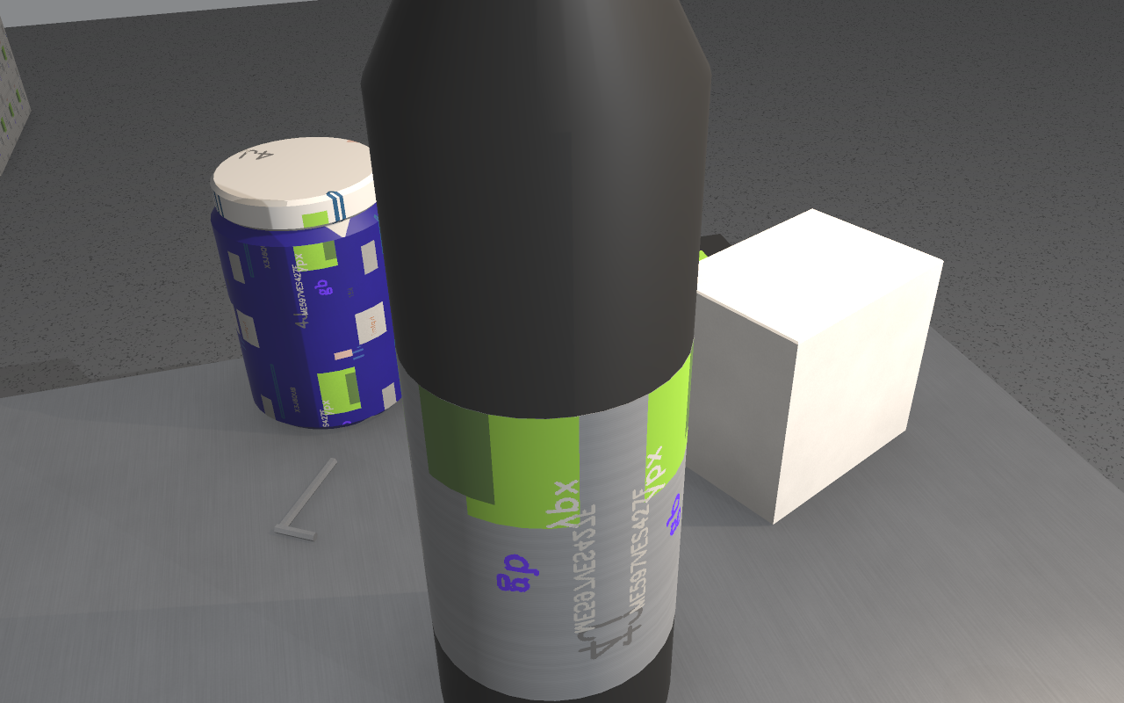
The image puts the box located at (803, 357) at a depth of 39 centimeters.
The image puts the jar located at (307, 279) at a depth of 45 centimeters.
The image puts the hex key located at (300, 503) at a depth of 45 centimeters.
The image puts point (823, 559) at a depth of 42 centimeters.
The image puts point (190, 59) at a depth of 375 centimeters.
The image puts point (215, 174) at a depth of 46 centimeters.
